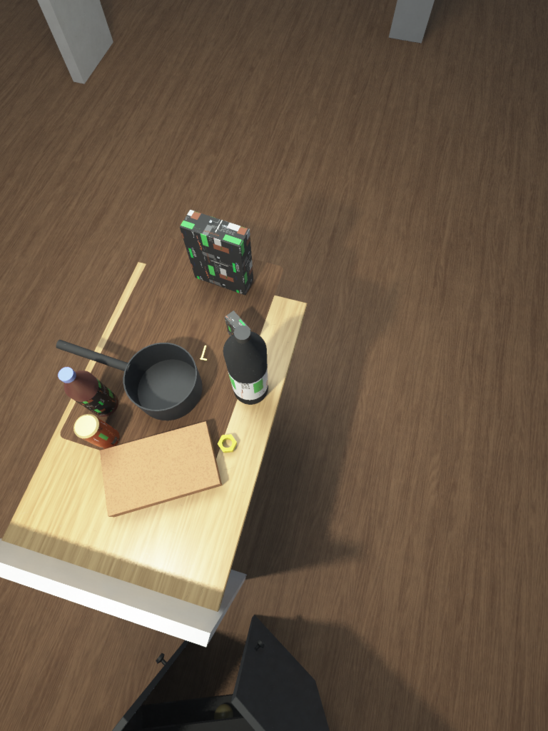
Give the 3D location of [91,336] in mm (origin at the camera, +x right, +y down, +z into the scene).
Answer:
(-902, -143, 2015)

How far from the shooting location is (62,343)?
0.94m

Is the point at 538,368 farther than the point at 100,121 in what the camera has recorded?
No

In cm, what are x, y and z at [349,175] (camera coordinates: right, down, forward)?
(44.8, -113.0, 242.0)

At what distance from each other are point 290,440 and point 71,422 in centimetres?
102.1

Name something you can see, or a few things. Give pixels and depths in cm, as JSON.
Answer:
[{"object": "can", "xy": [96, 431], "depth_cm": 85.8}, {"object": "bottle", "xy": [88, 391], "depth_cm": 87.0}]

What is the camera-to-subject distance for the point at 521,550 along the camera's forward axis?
1.65m

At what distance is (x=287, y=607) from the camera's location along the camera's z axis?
157.6 centimetres

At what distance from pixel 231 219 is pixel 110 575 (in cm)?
191.0

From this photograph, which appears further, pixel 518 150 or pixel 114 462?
pixel 518 150

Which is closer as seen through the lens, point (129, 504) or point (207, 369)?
point (129, 504)

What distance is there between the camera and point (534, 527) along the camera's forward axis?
168.6 cm

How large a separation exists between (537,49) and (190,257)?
336.7 centimetres

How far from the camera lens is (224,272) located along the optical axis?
1.07 meters

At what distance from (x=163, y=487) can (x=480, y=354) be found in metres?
1.68

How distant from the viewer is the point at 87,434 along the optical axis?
852 millimetres

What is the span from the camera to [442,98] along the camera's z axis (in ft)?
8.78

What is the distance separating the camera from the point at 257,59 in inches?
111.11
